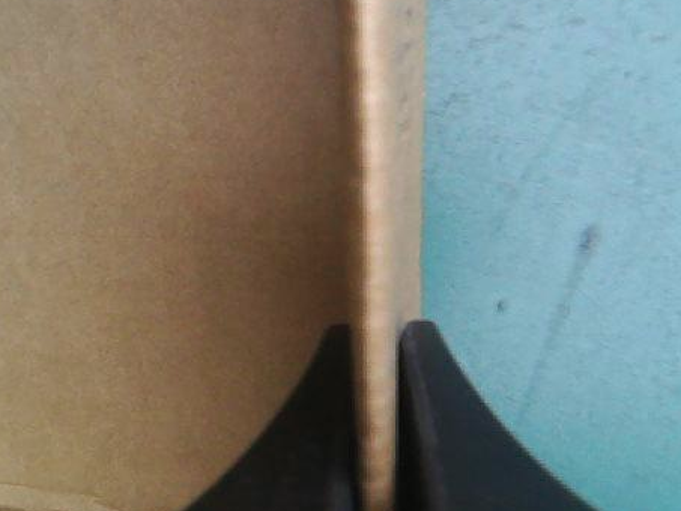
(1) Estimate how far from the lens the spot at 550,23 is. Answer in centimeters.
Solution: 24.5 centimeters
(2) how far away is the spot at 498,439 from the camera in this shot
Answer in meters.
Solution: 0.086 meters
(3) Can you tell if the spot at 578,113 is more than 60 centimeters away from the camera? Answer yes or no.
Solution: No
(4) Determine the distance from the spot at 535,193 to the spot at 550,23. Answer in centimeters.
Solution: 5.8 centimeters
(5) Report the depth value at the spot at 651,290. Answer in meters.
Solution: 0.260 meters
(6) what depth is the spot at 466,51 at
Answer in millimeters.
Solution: 248 millimeters
